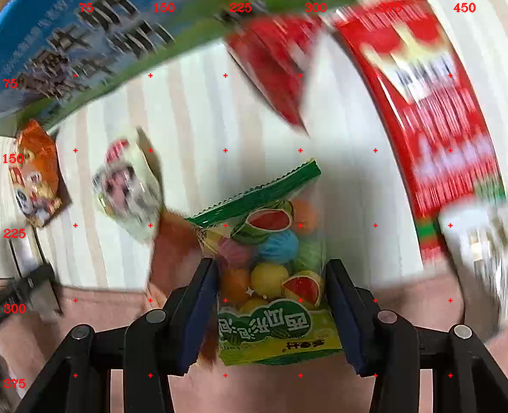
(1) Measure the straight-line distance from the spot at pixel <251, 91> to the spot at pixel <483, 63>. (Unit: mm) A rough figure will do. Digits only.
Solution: 145
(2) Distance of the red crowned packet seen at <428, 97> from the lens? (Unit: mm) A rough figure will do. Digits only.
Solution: 109
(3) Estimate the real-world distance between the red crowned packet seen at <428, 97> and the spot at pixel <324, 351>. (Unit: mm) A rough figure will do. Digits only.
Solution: 135
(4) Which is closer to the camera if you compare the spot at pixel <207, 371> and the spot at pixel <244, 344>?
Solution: spot at pixel <244, 344>
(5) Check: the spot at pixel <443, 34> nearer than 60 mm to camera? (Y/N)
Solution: N
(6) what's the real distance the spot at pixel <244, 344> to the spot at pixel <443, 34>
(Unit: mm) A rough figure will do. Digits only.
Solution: 193
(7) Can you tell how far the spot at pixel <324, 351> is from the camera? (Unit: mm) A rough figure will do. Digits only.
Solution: 99
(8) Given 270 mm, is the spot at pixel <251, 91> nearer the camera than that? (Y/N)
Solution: Y
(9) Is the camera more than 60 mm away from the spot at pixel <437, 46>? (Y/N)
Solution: Y
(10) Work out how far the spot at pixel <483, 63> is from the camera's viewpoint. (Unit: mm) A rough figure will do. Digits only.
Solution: 97
